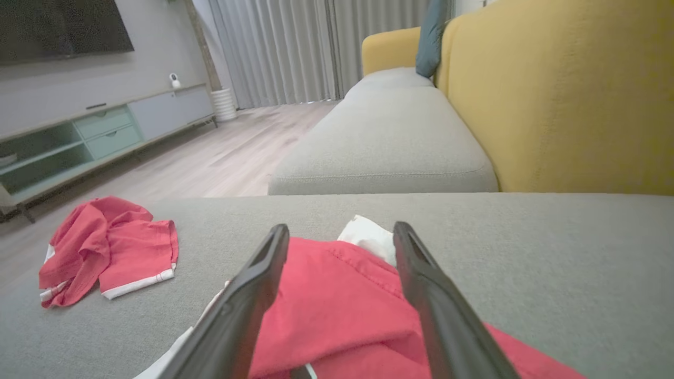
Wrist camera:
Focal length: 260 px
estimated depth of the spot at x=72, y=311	29.2 centimeters
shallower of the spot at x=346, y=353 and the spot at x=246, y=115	the spot at x=346, y=353
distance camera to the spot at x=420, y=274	8.1 centimeters
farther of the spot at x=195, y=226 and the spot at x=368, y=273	the spot at x=195, y=226
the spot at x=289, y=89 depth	366.7 centimeters
